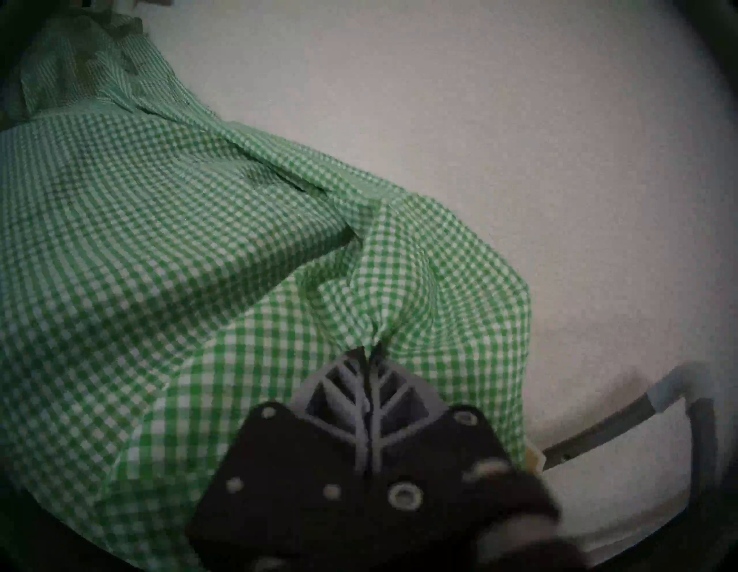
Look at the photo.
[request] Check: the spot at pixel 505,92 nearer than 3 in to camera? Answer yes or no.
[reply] No
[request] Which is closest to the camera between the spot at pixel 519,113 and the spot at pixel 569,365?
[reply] The spot at pixel 519,113
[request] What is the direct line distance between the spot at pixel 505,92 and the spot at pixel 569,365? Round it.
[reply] 7 in
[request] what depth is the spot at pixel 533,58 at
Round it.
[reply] 5 in
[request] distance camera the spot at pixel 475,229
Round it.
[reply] 7 in
